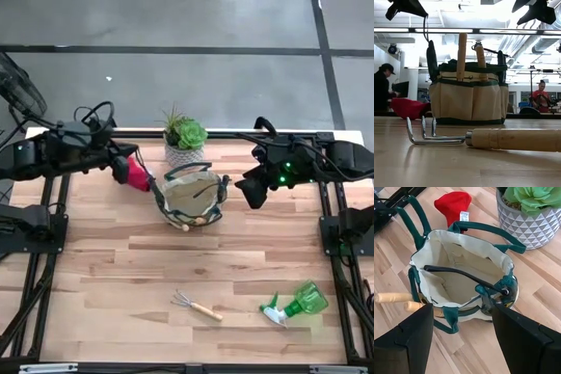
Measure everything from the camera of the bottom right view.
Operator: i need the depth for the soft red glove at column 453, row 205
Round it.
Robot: 44 centimetres.
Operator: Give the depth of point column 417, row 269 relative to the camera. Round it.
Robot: 29 centimetres.
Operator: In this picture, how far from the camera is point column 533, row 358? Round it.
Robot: 7 centimetres.
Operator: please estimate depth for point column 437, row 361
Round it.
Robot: 37 centimetres.
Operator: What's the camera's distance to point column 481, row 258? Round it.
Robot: 31 centimetres.
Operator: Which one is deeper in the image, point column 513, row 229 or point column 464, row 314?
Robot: Point column 513, row 229.
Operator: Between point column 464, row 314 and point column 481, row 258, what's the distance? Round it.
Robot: 11 centimetres.
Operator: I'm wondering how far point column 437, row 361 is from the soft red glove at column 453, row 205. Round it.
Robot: 39 centimetres.
